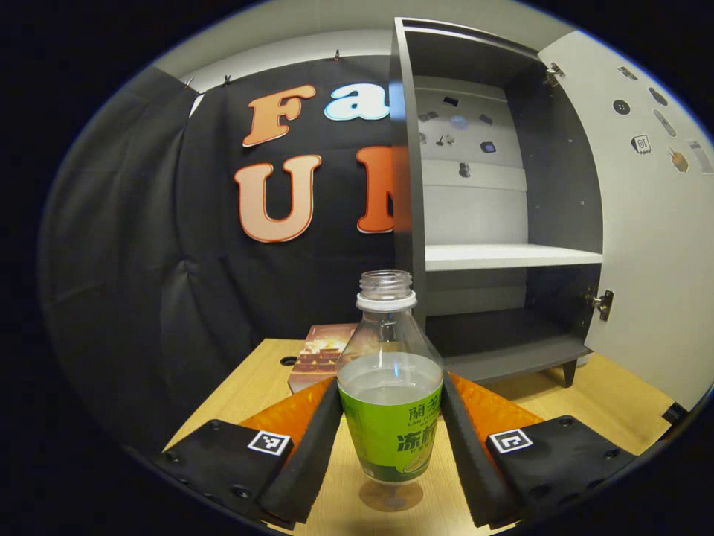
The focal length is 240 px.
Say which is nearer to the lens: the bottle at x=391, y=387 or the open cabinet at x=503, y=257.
the bottle
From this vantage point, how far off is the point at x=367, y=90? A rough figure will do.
65 cm
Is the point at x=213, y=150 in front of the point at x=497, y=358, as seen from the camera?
no
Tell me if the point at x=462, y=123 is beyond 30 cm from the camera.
yes
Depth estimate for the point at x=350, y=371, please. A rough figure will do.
12 cm
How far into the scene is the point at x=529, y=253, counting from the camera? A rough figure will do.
29 cm
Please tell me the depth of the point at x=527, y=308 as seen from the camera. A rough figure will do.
50 cm
